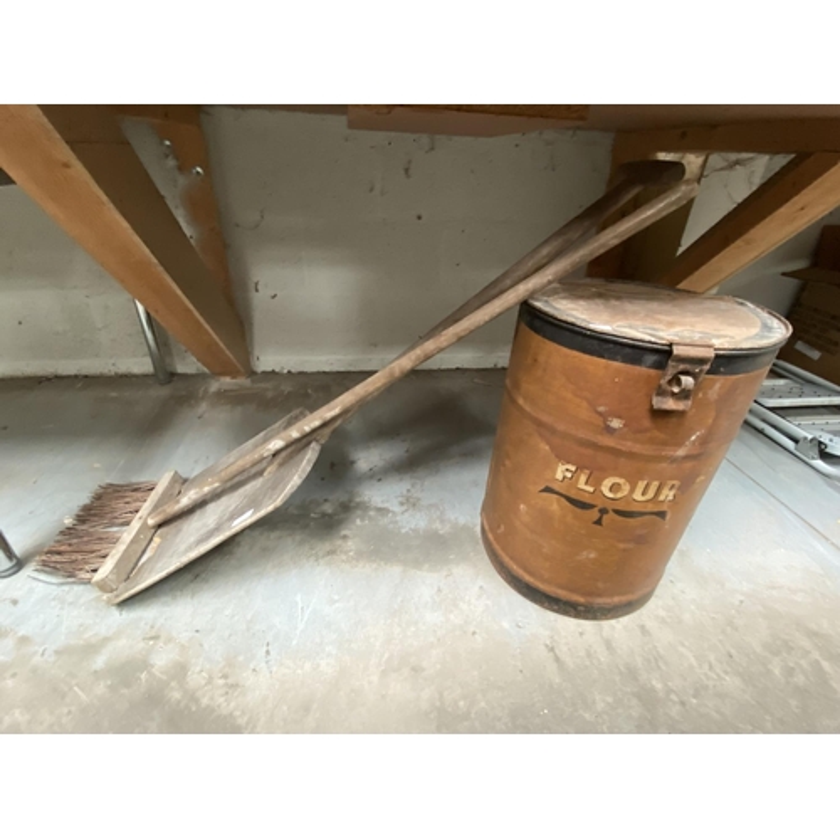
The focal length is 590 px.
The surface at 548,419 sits 86.3 centimeters from the camera.
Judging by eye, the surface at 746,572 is 111.7 centimeters from the camera.
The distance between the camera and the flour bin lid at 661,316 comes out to 82.3 centimeters.
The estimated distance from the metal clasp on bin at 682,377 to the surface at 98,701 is 92.8 centimeters.
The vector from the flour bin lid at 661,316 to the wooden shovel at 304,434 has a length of 60.3 centimeters.
